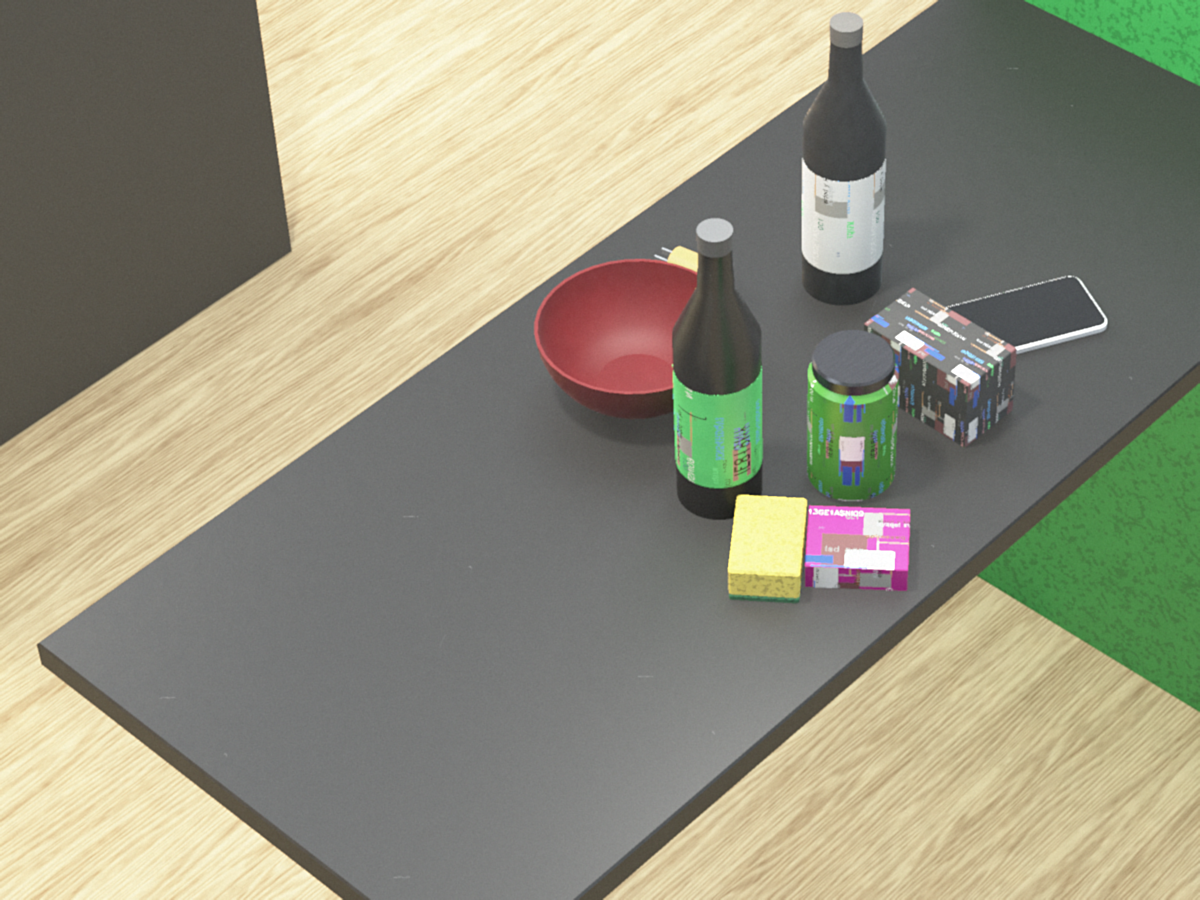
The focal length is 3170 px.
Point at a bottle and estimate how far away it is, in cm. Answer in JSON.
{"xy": [843, 177], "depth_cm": 286.9}
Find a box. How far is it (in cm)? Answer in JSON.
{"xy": [947, 367], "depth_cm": 279.7}
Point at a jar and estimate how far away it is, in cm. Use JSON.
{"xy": [852, 415], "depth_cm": 271.0}
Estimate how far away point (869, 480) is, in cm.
276.8
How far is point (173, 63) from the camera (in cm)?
406.4
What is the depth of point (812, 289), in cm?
298.1
